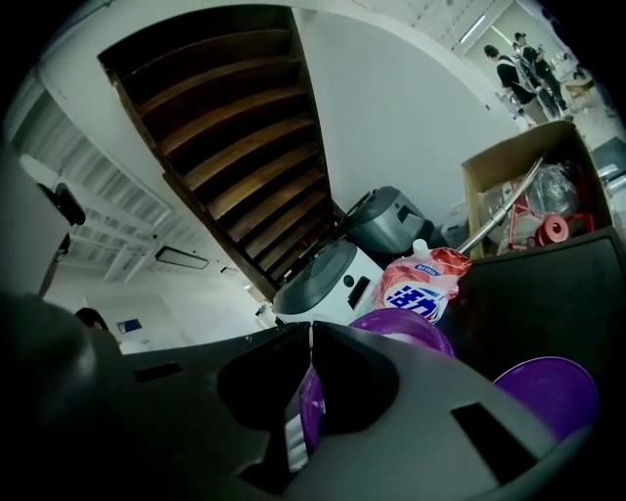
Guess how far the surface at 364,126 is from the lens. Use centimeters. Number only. 90.3
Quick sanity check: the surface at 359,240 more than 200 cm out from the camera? No.
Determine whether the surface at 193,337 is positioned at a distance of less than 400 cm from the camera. Yes.
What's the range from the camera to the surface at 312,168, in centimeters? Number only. 149.2
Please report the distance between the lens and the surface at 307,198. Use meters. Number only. 1.673
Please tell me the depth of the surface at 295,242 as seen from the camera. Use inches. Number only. 70.4
